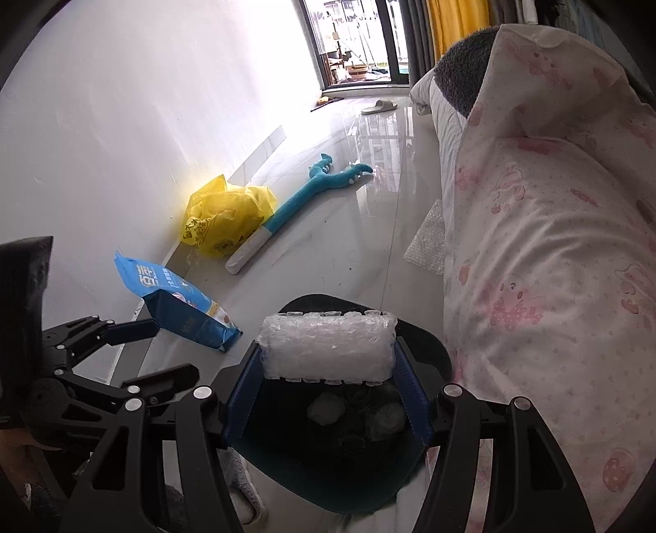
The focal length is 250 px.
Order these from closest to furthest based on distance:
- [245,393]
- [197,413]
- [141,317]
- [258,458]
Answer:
[197,413] < [245,393] < [258,458] < [141,317]

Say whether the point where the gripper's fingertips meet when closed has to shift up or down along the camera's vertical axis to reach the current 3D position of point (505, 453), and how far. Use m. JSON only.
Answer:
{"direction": "down", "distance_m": 0.018}

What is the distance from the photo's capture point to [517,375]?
0.372 ft

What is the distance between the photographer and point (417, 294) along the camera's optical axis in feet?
1.935

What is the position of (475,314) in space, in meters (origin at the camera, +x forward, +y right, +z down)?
(0.192, 0.130, 0.033)

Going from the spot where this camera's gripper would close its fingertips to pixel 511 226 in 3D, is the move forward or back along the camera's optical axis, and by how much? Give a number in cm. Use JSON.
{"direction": "forward", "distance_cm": 3.6}

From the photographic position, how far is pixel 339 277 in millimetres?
677

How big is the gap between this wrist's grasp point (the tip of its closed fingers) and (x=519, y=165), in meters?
0.233

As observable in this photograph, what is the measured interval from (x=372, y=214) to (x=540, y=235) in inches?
26.69

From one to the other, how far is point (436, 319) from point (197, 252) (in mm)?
809

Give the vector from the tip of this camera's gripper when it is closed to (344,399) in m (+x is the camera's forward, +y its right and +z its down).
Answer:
(0.340, 0.034, 0.212)

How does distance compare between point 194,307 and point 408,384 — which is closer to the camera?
point 408,384

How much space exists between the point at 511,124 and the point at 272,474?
1.477 ft

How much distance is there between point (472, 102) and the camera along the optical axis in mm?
213

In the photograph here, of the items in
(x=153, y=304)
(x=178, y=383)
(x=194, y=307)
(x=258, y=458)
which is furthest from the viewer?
(x=194, y=307)

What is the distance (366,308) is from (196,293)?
0.451 meters

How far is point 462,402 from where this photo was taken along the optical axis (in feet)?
0.213

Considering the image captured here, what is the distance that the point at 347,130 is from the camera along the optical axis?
122.4 cm

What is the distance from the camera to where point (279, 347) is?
0.396ft

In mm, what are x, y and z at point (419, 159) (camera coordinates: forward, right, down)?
(925, 386, -490)

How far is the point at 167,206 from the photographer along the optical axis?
2.389ft

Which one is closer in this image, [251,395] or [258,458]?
[251,395]

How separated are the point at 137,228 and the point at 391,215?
0.822 m

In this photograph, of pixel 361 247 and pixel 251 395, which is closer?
pixel 251 395

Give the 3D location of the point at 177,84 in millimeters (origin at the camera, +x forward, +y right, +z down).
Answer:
(595, -549, -705)

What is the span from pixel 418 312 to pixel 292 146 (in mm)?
1108

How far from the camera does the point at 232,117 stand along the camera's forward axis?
3.007ft
